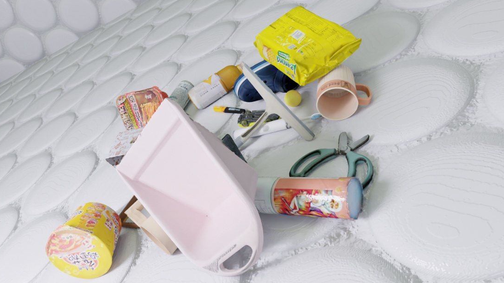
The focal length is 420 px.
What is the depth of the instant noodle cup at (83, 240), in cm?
90.4
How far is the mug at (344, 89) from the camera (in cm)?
90.7
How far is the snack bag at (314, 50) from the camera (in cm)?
96.5
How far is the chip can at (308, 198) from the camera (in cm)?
73.5
